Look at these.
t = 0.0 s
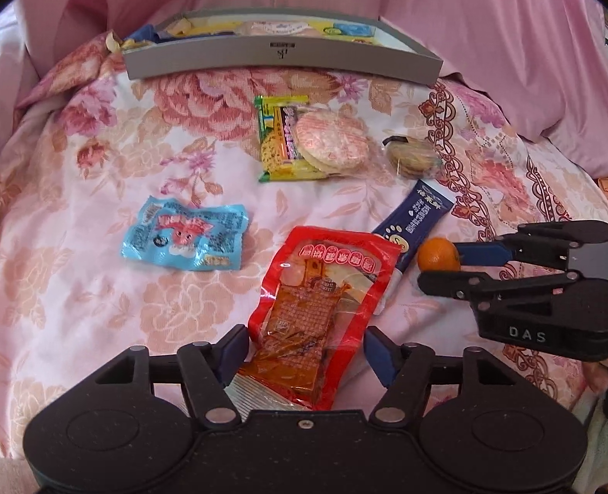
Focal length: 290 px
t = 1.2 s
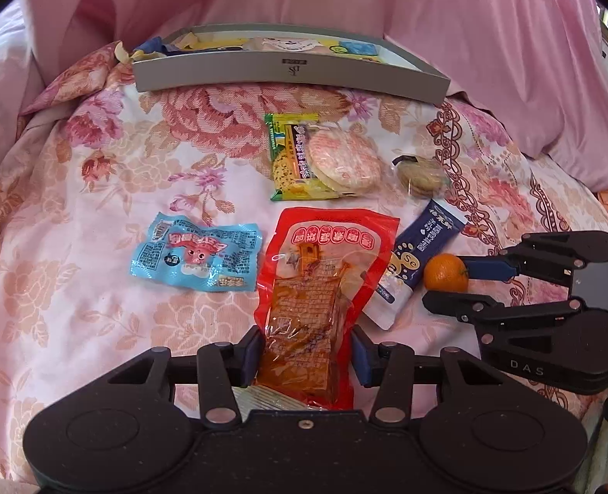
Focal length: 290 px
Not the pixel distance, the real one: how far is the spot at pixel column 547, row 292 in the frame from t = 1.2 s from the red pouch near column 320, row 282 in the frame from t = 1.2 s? Straight line: 27.0 centimeters.
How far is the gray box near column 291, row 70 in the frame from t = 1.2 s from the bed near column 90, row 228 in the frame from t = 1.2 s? roughly 23.4 centimeters
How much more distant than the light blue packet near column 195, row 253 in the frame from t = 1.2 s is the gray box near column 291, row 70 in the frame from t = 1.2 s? It's 5.7 centimeters deeper.
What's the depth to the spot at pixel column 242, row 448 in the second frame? The spot at pixel column 242, row 448 in the second frame sits about 4.8 centimeters away.
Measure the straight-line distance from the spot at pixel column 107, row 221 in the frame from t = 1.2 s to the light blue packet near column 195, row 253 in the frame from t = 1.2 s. It's about 9.6 centimeters.
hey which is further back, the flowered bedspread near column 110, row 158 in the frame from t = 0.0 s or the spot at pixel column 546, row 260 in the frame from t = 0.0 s The flowered bedspread near column 110, row 158 in the frame from t = 0.0 s lies farther out.
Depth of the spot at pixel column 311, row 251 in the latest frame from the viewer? I'd say 13.7 centimeters.
